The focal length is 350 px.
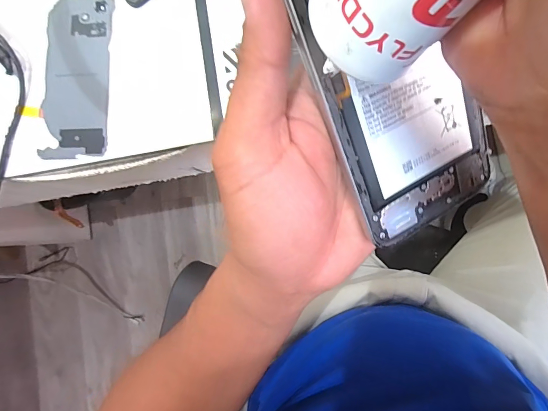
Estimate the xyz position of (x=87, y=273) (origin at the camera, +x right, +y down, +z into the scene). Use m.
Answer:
(-0.613, 0.227, 1.259)

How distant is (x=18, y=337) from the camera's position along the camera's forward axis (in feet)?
4.47

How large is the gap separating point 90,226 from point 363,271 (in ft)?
3.35

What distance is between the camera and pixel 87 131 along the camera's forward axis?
352mm

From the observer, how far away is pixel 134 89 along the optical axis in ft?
1.22

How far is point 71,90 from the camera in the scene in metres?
0.36

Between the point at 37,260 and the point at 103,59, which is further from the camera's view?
the point at 37,260

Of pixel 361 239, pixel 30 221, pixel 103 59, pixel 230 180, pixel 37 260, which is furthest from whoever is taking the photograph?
pixel 37 260

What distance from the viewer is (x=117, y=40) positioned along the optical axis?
36.1 centimetres

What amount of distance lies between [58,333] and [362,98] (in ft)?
4.94

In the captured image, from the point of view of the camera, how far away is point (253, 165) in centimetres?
12.6

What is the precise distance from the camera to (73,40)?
0.36 metres

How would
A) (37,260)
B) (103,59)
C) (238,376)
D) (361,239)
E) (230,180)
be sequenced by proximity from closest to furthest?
(230,180), (361,239), (238,376), (103,59), (37,260)

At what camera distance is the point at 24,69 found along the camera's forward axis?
366 mm

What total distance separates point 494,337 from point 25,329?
1.51 m

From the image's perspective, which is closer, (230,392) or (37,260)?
(230,392)

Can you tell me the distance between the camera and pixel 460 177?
0.17 metres

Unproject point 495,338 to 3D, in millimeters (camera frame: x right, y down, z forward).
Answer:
(254, 152, 376)

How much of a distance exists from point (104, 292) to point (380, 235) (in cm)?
132.3

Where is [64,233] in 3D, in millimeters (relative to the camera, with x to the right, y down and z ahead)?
(-636, 86, 1171)

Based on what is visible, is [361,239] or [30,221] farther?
[30,221]

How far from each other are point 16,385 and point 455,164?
5.658ft

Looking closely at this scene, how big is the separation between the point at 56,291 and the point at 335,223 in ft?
4.45
